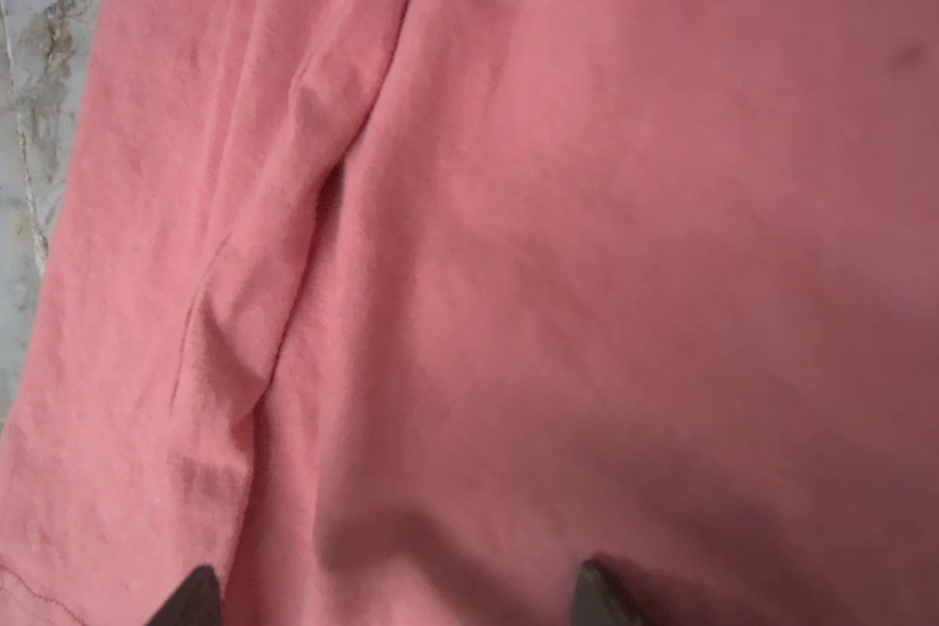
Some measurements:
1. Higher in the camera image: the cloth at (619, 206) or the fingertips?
The cloth at (619, 206) is higher in the camera image.
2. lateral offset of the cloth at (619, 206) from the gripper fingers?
3.8 cm to the right, approximately.
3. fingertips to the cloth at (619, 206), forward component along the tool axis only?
2.4 cm forward.
